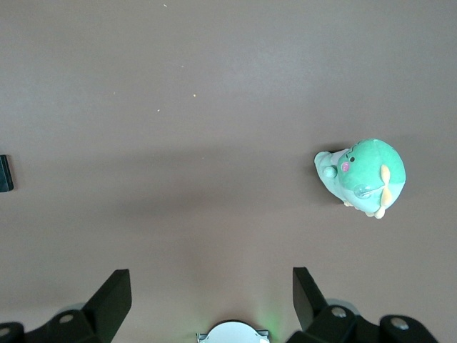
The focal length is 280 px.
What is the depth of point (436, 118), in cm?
56.9
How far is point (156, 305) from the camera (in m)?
0.697
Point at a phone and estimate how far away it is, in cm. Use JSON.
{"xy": [4, 174], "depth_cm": 60.4}
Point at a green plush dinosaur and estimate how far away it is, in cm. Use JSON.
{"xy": [362, 175], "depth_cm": 43.2}
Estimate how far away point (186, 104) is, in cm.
57.6
